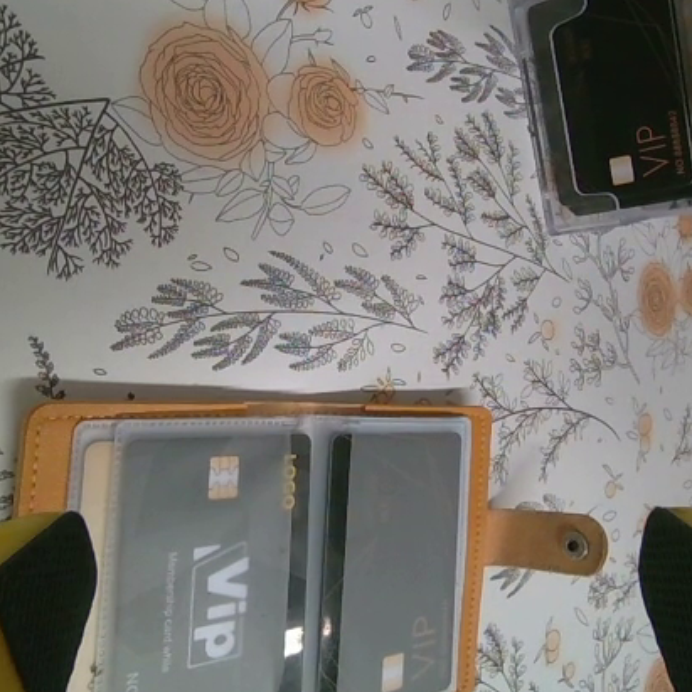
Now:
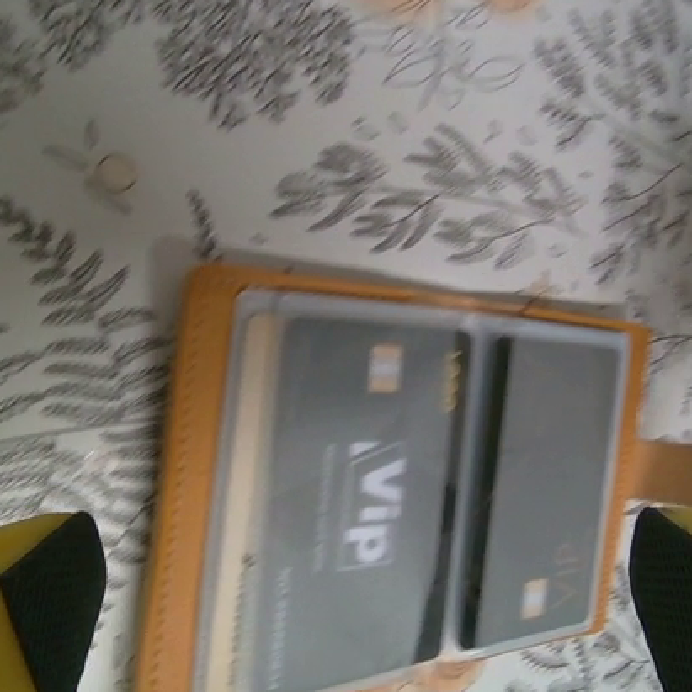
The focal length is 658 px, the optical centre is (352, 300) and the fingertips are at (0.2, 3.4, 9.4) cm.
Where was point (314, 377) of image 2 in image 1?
[154, 493]
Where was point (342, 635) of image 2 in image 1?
out of view
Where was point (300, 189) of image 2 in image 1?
[139, 322]
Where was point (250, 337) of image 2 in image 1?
[89, 464]
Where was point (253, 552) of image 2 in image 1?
[100, 662]
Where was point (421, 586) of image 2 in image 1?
[273, 674]
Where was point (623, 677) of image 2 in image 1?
out of view
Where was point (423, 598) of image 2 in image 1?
[276, 685]
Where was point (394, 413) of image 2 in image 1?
[235, 516]
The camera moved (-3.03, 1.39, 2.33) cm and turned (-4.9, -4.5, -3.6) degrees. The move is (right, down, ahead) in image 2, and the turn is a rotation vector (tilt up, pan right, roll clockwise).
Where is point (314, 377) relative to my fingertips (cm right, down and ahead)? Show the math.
Same point in image 1: (154, 493)
Lens distortion: small
With the camera's turn undone = (154, 493) rotated by (4.9, 4.5, 3.6) degrees = (203, 419)
Shift in x = 203 - 314 = -111 px
Pixels from centre = 203 - 352 = -149 px
Depth = (focal length * move right - pixels from centre * move ahead) / shift = (658 * (-3.03) - (-149) * 2.33) / (-111) = (-1993.74 - (-347.17)) / (-111) = -1646.57 / (-111) = 14.8 cm
Right of the camera = (x - centre x) * depth / focal length = (314 - 352) * 14.8 / 658 = -0.9 cm
Down from the camera = (y - centre y) * depth / focal length = (377 - 300) * 14.8 / 658 = 1.7 cm
Offset = (right, down, depth) - fingertips = (-0.9, 1.7, 14.8) - (0.2, 3.4, 9.4) = (-1.1, -1.7, 5.4) cm
If I closed now, would that point be between the fingertips? no
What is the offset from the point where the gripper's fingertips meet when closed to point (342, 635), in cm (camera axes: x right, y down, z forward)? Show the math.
Same point in image 1: out of view, so can't triangulate
Depth ≈ 15.4 cm
Right of the camera = (x - centre x) * depth / focal length = (342 - 352) * 15.4 / 658 = -0.2 cm
Down from the camera = (y - centre y) * depth / focal length = (635 - 300) * 15.4 / 658 = 7.8 cm
Offset = (right, down, depth) - fingertips = (-0.2, 7.8, 15.4) - (0.2, 3.4, 9.4) = (-0.4, 4.4, 6.0) cm
If I closed now, would that point be between the fingertips? no
